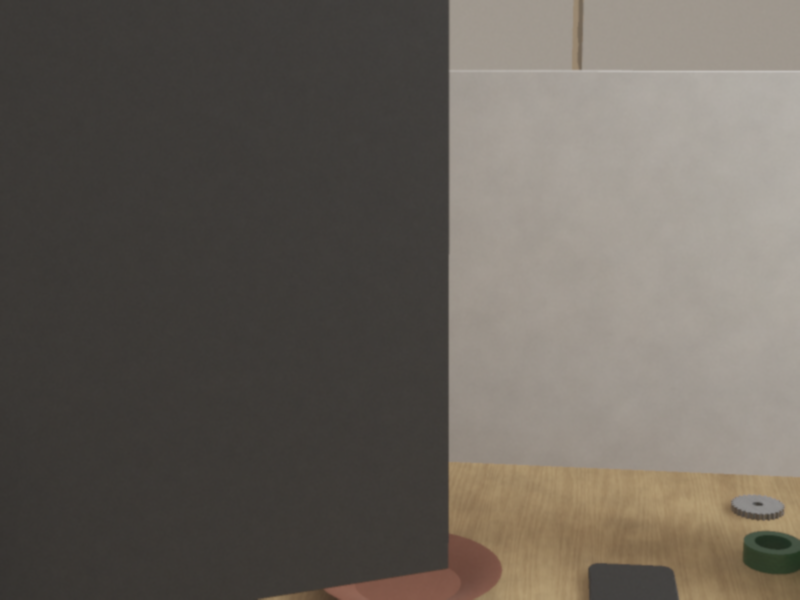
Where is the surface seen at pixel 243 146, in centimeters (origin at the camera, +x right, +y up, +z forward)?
(-8.4, 8.3, 70.5)

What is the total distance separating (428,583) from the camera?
1113 millimetres

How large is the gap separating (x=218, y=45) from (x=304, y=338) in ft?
0.555

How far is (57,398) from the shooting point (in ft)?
2.302

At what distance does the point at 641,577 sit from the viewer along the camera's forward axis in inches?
43.78

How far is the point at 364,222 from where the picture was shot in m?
0.738

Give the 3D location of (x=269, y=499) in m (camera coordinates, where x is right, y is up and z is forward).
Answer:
(-0.075, -0.115, 0.756)

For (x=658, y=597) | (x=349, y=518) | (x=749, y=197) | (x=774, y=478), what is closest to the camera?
(x=349, y=518)

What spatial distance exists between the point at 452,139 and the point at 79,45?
97.7cm

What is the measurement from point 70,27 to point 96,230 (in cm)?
10.5

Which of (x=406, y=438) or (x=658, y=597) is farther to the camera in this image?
(x=658, y=597)

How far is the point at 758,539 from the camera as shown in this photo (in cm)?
116.8

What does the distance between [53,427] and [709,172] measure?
1.061 m

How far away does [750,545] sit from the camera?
45.19 inches

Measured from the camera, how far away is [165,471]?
0.731 metres

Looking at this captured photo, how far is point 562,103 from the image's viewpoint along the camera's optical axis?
1584 millimetres

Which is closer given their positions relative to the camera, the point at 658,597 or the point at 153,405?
the point at 153,405

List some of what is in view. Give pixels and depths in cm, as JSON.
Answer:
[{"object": "gear", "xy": [757, 507], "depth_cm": 126.2}]
